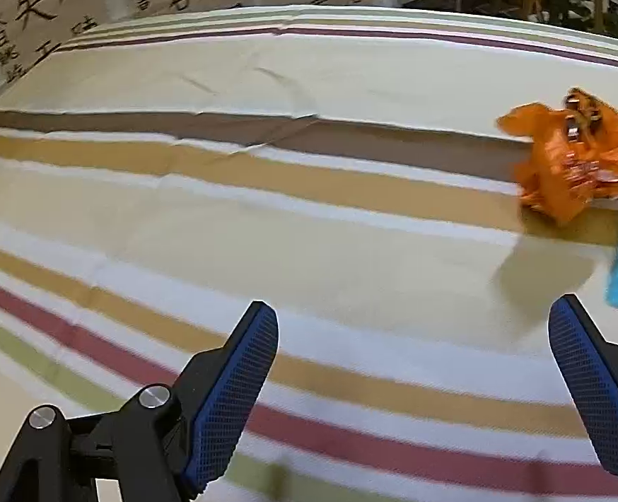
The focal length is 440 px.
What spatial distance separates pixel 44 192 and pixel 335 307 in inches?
8.48

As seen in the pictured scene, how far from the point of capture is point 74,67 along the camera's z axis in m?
0.39

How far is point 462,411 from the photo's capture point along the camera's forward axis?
0.13 metres

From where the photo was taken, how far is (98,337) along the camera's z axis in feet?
0.58

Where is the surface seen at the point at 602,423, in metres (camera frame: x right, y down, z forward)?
(0.054, 0.037, 0.066)

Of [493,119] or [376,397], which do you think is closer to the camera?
[376,397]

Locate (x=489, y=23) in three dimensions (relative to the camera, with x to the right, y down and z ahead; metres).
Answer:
(0.142, -0.187, 0.298)

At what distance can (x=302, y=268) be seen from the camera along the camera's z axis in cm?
18.1

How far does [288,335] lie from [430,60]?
8.37 inches

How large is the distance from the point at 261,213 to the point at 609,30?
139.0 cm

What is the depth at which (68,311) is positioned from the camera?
18.8 centimetres

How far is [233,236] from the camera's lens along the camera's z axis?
0.20 meters

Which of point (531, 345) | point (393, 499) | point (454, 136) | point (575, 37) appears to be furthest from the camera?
point (575, 37)

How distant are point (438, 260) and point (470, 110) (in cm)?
10.8

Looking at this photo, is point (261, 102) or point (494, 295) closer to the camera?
point (494, 295)

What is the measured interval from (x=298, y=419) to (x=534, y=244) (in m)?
0.12

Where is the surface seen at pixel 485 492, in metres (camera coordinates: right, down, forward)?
(0.050, 0.079, 0.114)

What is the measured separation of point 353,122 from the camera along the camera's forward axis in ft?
0.76

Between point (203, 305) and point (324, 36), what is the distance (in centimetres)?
24.0

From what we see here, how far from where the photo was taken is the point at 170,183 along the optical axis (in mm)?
230

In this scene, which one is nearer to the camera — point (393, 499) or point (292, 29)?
point (393, 499)

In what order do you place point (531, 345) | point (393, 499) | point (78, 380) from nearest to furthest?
point (393, 499) < point (531, 345) < point (78, 380)

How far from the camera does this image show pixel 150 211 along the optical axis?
0.720 ft
